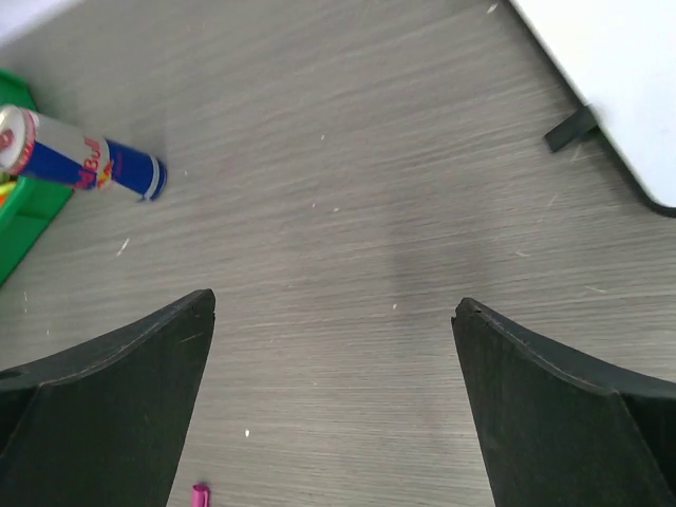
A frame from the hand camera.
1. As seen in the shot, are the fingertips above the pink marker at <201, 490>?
yes
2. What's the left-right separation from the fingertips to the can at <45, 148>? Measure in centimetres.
22.4 cm to the left
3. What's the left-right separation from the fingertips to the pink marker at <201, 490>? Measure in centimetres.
12.0 cm to the left
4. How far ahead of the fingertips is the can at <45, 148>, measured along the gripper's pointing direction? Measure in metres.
0.180 m
